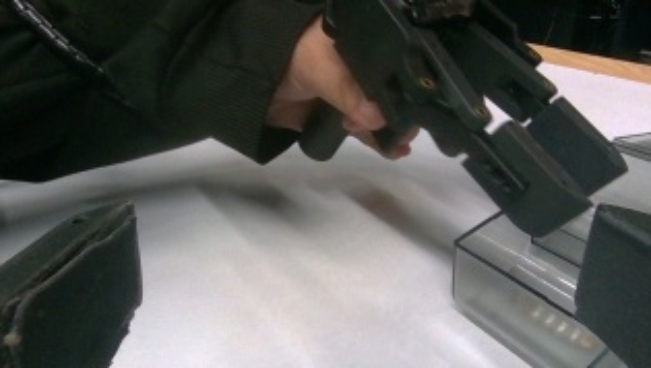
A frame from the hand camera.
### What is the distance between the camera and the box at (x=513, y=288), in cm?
17.0

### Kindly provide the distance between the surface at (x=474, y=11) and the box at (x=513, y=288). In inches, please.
4.9

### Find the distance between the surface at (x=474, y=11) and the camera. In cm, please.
21.0

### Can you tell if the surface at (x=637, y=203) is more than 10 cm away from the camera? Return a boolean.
True

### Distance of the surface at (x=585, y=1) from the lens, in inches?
54.8

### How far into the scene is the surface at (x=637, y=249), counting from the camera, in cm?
7.4

